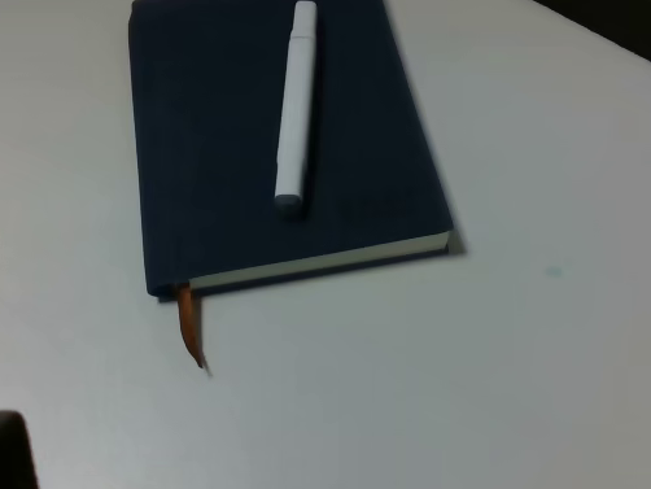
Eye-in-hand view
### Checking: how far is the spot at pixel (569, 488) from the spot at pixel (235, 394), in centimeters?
About 15.4 centimeters.

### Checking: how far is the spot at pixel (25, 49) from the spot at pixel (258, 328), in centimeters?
About 25.3 centimeters.

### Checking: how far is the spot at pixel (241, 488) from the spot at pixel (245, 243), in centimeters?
About 11.9 centimeters.

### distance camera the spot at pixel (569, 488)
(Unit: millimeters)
Depth: 341 millimeters.

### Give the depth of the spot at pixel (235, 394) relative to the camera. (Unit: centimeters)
The spot at pixel (235, 394) sits about 37.0 centimeters away.

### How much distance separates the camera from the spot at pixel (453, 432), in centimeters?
35.6 centimeters.

